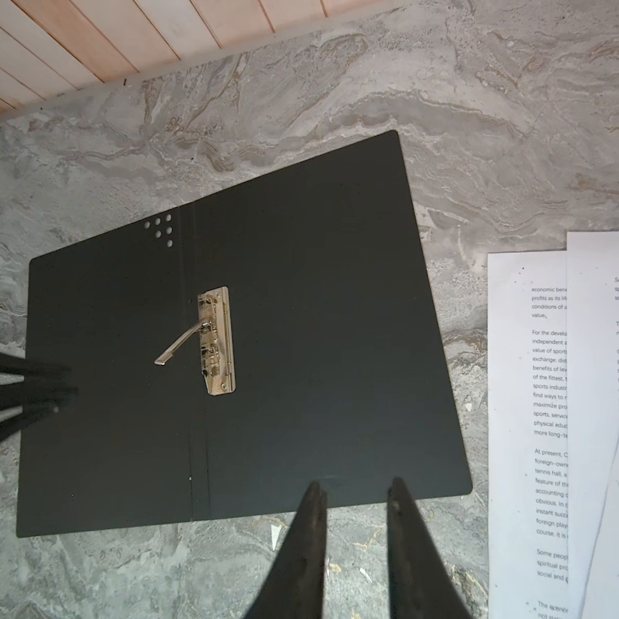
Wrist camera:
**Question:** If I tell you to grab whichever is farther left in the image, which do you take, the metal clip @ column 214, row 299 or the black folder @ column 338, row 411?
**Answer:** The metal clip

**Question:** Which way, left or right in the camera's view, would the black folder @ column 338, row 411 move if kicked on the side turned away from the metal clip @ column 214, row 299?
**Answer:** Left

